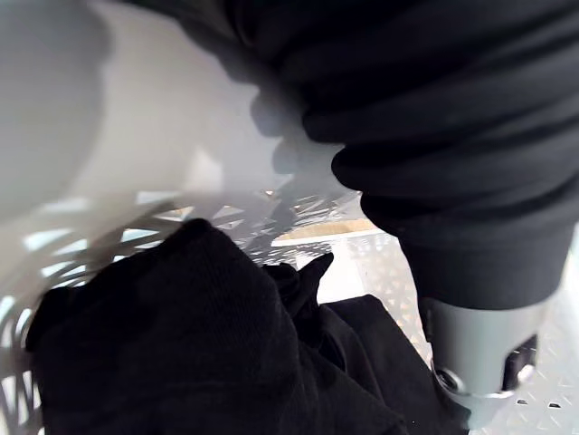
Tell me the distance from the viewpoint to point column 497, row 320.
~80 mm
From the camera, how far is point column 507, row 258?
~64 mm
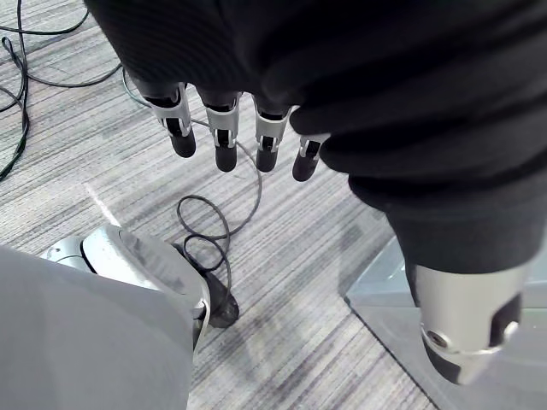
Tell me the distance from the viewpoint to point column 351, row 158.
~62 mm
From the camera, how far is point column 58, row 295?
~110 mm
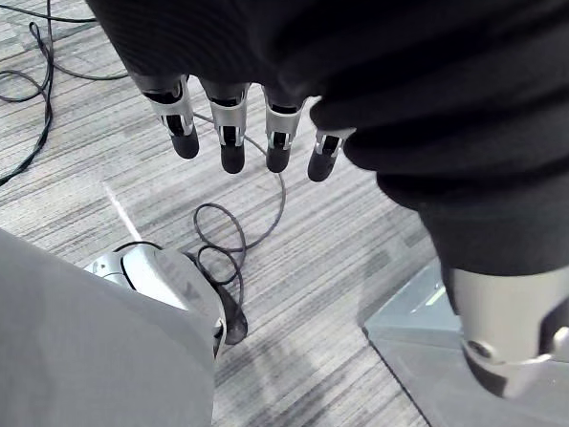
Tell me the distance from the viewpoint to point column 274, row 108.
~143 mm
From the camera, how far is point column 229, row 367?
~489 mm
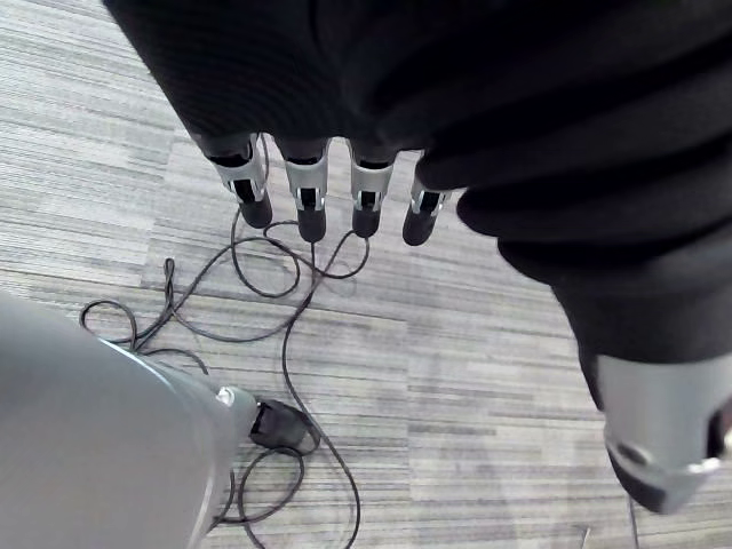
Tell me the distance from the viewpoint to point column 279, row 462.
~511 mm
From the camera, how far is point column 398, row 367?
~616 mm
